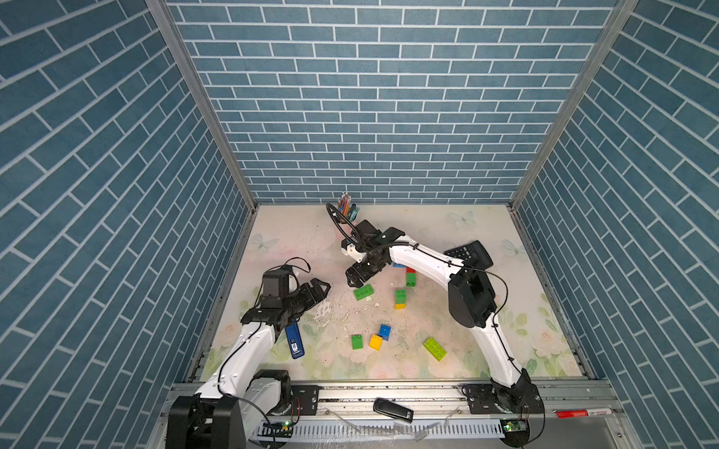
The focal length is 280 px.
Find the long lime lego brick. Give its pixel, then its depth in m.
(433, 345), 0.836 m
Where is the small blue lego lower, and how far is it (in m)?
(385, 330), 0.839 m
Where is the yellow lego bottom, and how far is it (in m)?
(375, 342), 0.837 m
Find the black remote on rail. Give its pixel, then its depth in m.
(385, 406), 0.713 m
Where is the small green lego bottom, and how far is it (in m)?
(357, 339), 0.838 m
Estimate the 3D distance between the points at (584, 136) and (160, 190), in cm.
125.2
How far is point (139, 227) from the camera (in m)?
0.663
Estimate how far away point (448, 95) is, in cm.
90.1
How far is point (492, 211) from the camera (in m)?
1.233
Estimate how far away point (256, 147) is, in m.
1.047
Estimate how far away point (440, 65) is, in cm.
82.9
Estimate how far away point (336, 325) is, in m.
0.890
